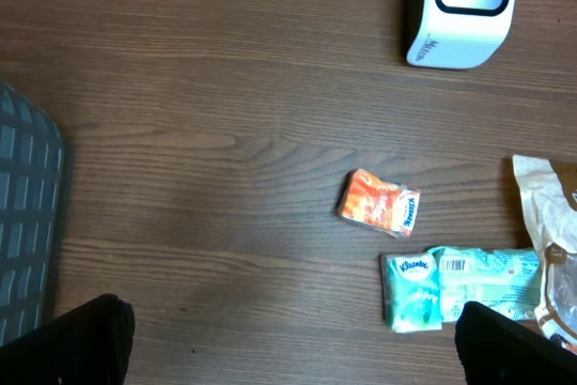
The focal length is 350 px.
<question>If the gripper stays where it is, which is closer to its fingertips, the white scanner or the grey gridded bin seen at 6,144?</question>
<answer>The grey gridded bin</answer>
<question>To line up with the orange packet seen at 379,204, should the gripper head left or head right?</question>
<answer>Right</answer>
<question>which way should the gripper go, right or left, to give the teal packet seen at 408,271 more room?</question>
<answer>Left</answer>
